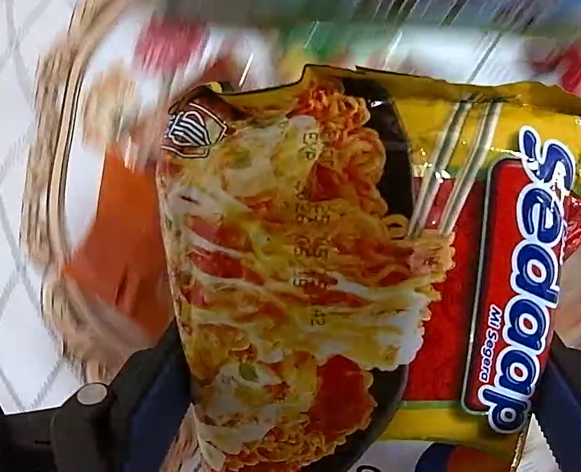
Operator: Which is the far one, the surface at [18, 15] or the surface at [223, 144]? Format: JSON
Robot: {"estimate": "surface at [18, 15]"}
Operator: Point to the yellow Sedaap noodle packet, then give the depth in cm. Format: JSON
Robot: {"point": [354, 292], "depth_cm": 8}
